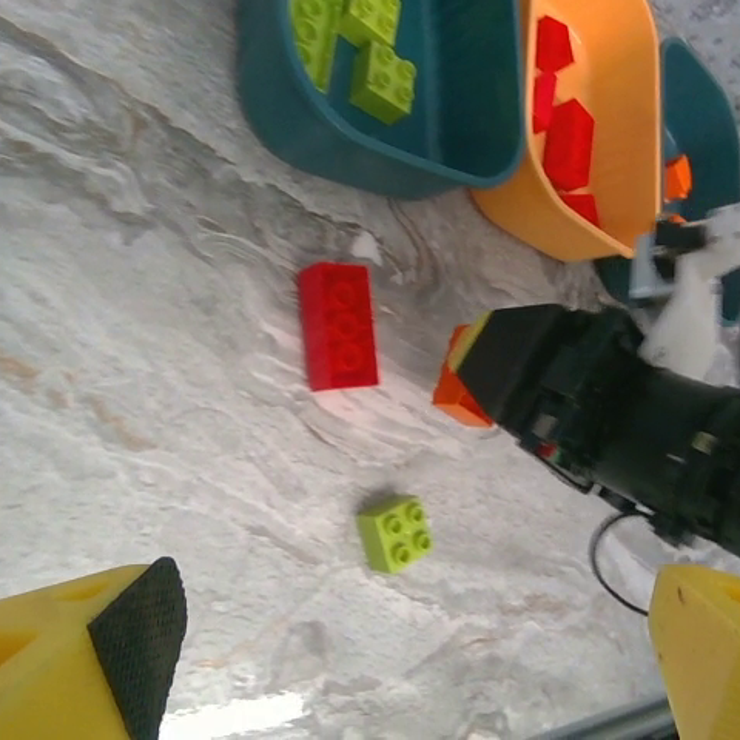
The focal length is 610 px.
Would it be wrong to say the gripper is to the left of the lime green brick @ (315, 26) in the wrist camera image? Answer: yes
If the image were displayed upside down on a monitor, which of the lime green lego @ (393, 531) or the lime green brick @ (315, 26) would a viewer see further up the screen? Answer: the lime green lego
